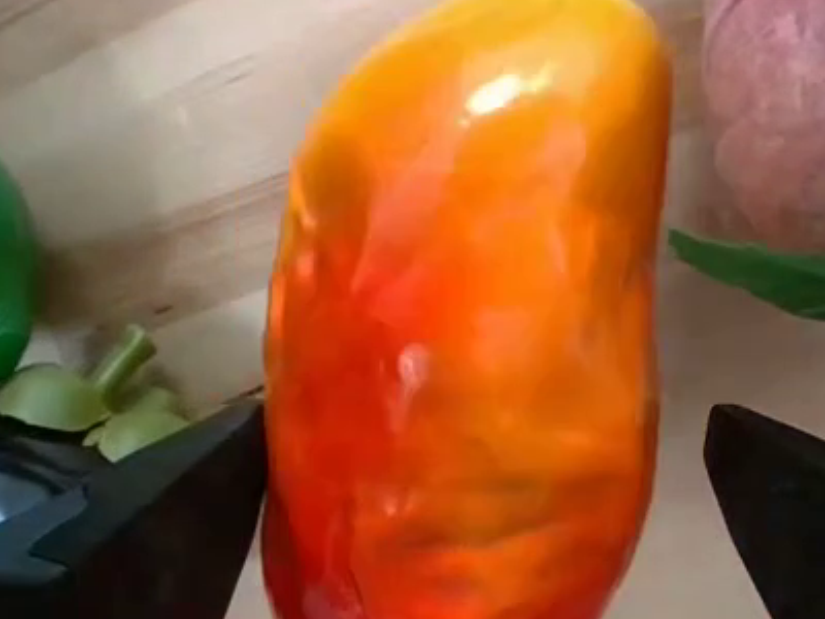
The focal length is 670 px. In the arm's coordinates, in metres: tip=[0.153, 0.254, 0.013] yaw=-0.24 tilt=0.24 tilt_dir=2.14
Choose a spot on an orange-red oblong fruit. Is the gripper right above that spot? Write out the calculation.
Orange-red oblong fruit: pixel (469, 335)
Spot straight below the gripper: (503, 435)
Offset right in the image ≈ -0.002 m
Offset up in the image ≈ 0.023 m
Image right, in the arm's axes = (cos(yaw), sin(yaw)) = (cos(-0.24), sin(-0.24)) = (0.971, -0.238)
Image up, in the arm's axes = (-sin(yaw), cos(yaw)) = (0.238, 0.971)
Move = offset right * image right + offset up * image up = -0.002 * (0.971, -0.238) + 0.023 * (0.238, 0.971) = (0.004, 0.023) m
Target = tip + move = (0.153, 0.254) + (0.004, 0.023) = (0.157, 0.277) m
Distance to move = sqrt(0.004^2 + 0.023^2) = 0.023 m
Lined up (within 0.02 m)? 0.023 >= 0.02, so no
